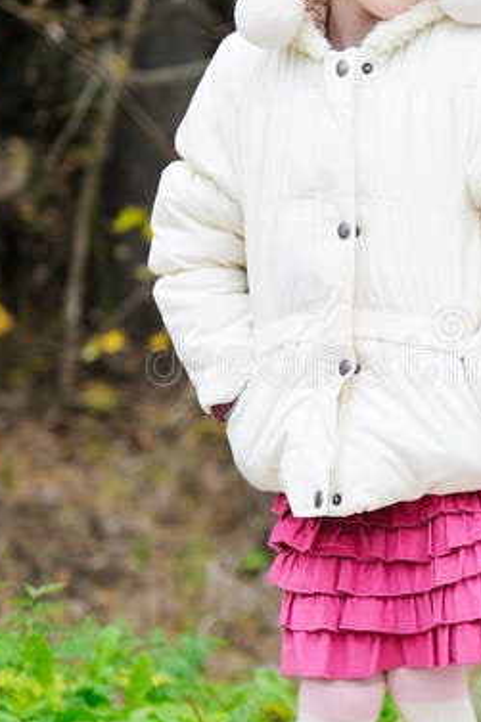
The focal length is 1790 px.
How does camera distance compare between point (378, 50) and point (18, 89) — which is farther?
point (18, 89)

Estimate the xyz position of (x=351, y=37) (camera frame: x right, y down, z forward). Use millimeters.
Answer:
(184, -537, 2955)

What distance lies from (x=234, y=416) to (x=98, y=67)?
4642mm

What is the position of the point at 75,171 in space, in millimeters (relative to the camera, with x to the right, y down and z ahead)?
(-956, -1104, 10486)

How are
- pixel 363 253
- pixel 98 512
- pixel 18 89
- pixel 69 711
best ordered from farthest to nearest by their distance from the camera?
pixel 18 89, pixel 98 512, pixel 69 711, pixel 363 253

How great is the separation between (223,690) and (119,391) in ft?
18.1

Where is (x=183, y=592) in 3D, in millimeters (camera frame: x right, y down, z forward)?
(-231, 939, 7286)

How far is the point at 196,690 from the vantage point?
4.06 meters

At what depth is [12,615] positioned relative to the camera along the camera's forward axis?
4380mm

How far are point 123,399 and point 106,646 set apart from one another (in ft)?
18.0

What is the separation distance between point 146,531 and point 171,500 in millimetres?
381

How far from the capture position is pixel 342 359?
9.21 ft

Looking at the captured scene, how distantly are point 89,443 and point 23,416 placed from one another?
0.50 metres

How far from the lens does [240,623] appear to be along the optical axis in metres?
7.02

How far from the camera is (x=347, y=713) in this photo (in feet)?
9.43

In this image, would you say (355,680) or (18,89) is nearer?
(355,680)

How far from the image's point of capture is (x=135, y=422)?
9.24 m

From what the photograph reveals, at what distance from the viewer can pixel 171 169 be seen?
10.2 ft

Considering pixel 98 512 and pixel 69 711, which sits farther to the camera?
pixel 98 512

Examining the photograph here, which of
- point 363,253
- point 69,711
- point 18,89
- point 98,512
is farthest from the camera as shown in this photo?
point 18,89

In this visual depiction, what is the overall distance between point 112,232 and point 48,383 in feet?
2.89

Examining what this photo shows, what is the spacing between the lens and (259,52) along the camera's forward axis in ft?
9.74

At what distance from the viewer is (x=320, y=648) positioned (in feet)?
9.30
